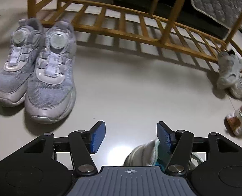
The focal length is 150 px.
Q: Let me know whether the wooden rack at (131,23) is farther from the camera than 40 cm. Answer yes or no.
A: Yes
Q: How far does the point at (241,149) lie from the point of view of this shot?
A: 6.2 cm
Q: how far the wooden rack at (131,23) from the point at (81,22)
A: 19.5 cm
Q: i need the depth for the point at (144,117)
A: 28.3 cm
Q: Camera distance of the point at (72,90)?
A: 26.0 cm
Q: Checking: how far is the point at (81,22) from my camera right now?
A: 46.6 cm
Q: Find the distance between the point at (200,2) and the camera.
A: 53.8 cm
